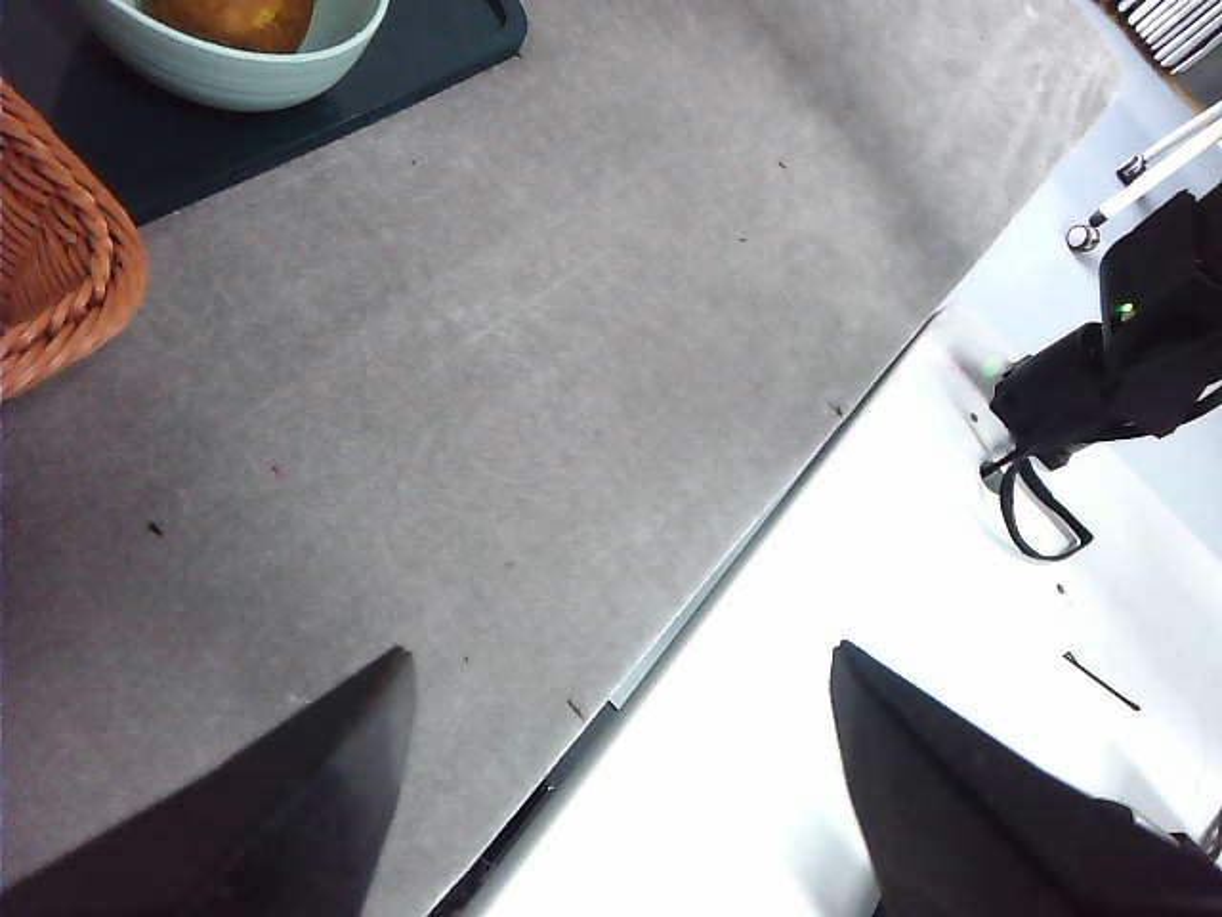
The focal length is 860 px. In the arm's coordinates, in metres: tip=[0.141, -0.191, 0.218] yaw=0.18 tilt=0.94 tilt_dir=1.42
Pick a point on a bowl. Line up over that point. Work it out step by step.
Bowl: at (251, 79)
Spot straight below the gripper: (383, 828)
Gap right in the picture ≈ -0.089 m
Gap up in the picture ≈ 0.241 m
Picture right, in the arm's axes = (cos(yaw), sin(yaw)) = (cos(0.18), sin(0.18)) = (0.984, 0.179)
Picture up, in the arm's axes = (-sin(yaw), cos(yaw)) = (-0.179, 0.984)
Move = gap right × picture right + gap up × picture up = -0.089 × (0.984, 0.179) + 0.241 × (-0.179, 0.984) = (-0.131, 0.221) m
Target = tip + move = (0.141, -0.191) + (-0.131, 0.221) = (0.010, 0.030) m
Distance to move = √((-0.131)² + 0.221²) = 0.257 m
Lined up to begin with (within 0.02 m)? 0.257 ≥ 0.02, so no
